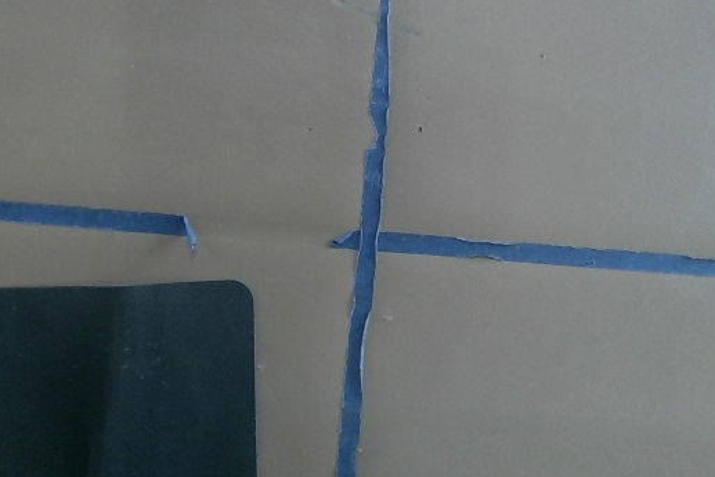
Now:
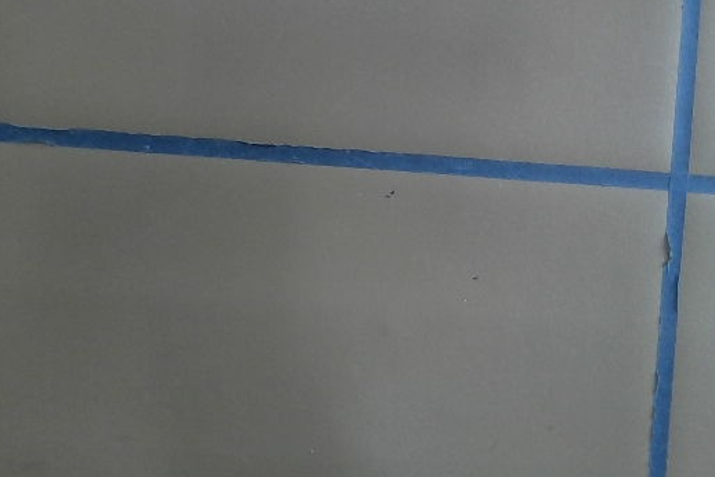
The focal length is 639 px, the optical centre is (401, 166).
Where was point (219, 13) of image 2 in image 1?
[659, 124]
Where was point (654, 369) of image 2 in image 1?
out of view
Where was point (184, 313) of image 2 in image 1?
[631, 438]
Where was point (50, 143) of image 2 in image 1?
[495, 257]
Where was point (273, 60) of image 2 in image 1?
[713, 171]
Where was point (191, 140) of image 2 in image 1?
[635, 254]
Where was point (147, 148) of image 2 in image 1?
[591, 263]
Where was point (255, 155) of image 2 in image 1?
[698, 270]
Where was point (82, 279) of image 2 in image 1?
[528, 402]
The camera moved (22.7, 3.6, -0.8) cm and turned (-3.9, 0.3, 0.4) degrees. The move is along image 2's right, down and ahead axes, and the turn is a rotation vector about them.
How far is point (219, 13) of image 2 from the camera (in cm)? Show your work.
In image 1: (659, 124)
Lens distortion: small
With the camera's turn undone = (659, 124) rotated by (3.9, -0.3, -0.4) degrees = (656, 78)
Disparity in x = 656 - 219 = 437 px
Pixels from centre = 656 - 401 = 255 px
Depth = (focal length · move right - pixels from centre · move ahead) / disparity = (639 · 22.7 - 255 · (-0.8)) / 437 = (14505.3 - (-204)) / 437 = 14709.3 / 437 = 33.7 cm
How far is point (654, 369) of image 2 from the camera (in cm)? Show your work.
In image 1: out of view, so can't triangulate
Depth ≈ 35.4 cm
